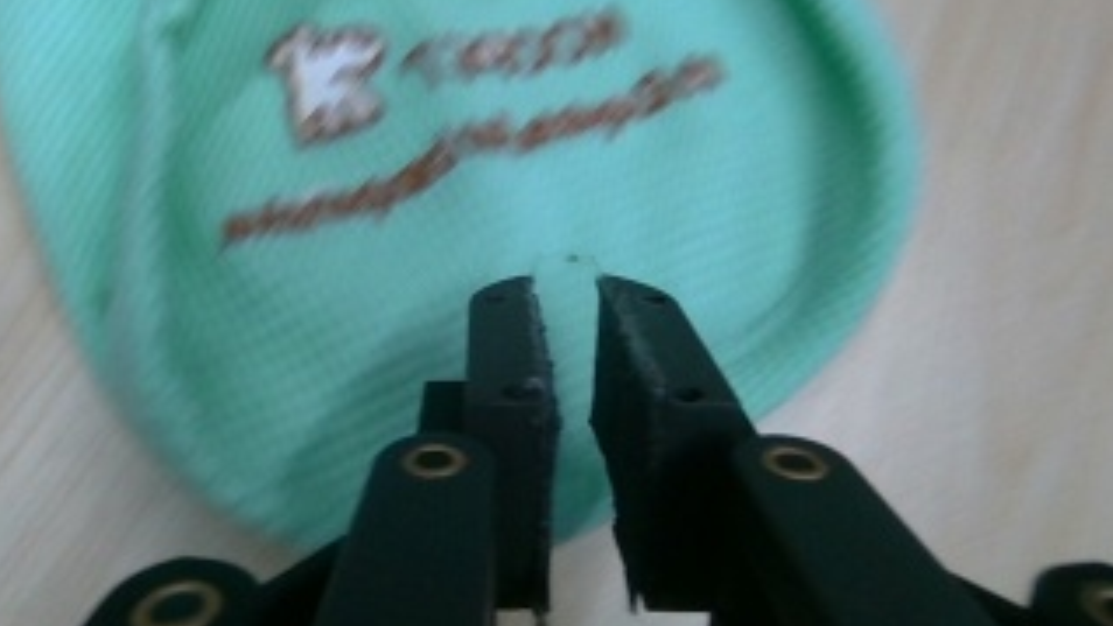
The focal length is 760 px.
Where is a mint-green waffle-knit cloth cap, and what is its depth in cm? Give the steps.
Pixel: (358, 110)
Opposite edges: (33, 209), (908, 209)
Span in the image = 908 − 33 = 875 px
Real span ≈ 15.6 cm
Depth = focal length × real span / span in the image = 760 × 15.6 / 875 = 13.5 cm
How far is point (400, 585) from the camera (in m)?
0.054
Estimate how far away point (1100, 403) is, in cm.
14.1
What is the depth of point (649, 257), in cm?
12.3
